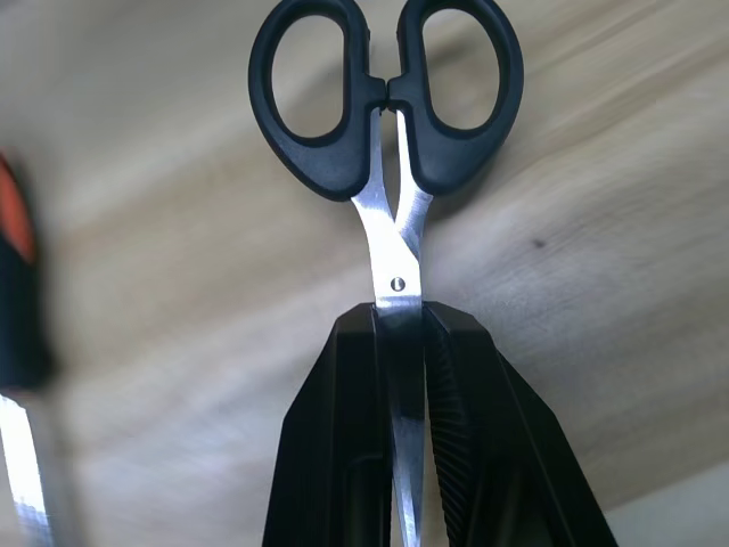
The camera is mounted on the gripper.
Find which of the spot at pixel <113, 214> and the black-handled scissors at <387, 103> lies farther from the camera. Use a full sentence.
Checking the spot at pixel <113, 214> against the black-handled scissors at <387, 103>, the farther from the camera turns out to be the spot at pixel <113, 214>.
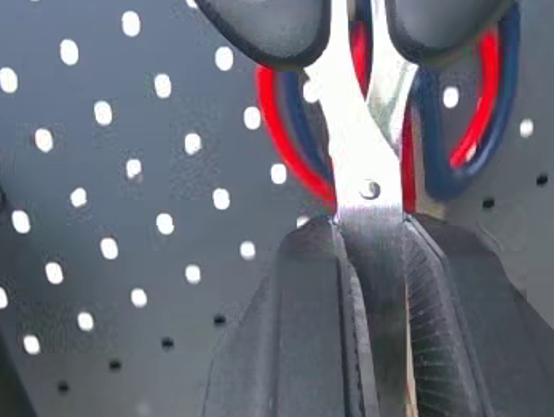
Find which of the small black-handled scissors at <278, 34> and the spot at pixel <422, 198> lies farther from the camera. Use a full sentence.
Checking the small black-handled scissors at <278, 34> against the spot at pixel <422, 198>, the farther from the camera turns out to be the spot at pixel <422, 198>.
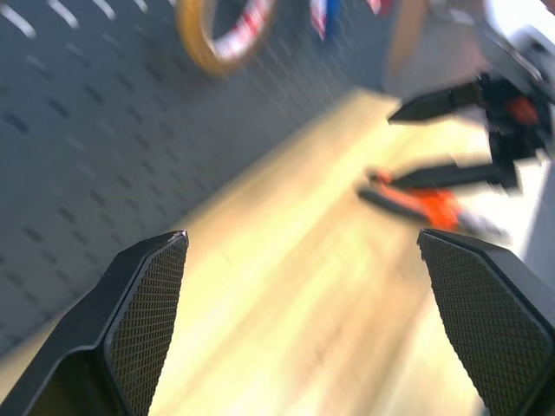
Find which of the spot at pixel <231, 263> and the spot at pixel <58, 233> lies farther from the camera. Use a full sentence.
Checking the spot at pixel <231, 263> against the spot at pixel <58, 233>, the farther from the camera turns out to be the spot at pixel <231, 263>.
